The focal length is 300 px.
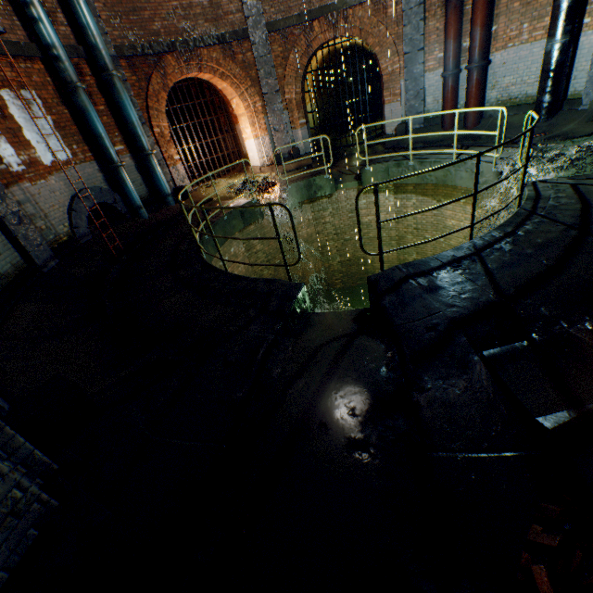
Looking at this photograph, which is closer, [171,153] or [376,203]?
[376,203]

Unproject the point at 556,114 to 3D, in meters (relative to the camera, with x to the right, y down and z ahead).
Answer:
(7.35, -5.15, 8.39)

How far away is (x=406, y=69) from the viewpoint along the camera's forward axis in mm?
10805

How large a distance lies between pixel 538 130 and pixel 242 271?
9.72m

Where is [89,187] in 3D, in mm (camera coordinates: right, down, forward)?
(-5855, -3078, 8383)

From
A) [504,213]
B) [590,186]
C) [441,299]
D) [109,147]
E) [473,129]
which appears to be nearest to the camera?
[441,299]

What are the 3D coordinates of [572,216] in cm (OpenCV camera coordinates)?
(407, -118, 438)

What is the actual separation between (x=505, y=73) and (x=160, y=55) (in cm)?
1121

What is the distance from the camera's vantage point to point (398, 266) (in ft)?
14.1

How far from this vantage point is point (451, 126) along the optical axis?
10.7 m

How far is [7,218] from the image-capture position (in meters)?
5.92

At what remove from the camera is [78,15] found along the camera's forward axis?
793cm

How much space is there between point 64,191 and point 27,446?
8.16 m

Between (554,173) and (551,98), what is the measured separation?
3.34 metres

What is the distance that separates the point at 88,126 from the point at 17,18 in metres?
2.41

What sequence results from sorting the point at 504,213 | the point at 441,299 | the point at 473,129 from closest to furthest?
the point at 441,299 < the point at 504,213 < the point at 473,129

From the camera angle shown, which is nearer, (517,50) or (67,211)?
(67,211)

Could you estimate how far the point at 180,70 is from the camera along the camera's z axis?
413 inches

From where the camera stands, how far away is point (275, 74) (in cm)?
1155

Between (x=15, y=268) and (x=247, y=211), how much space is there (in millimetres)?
6027

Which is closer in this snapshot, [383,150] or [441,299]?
[441,299]

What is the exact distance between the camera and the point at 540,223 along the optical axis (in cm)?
441

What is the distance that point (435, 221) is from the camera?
33.4ft
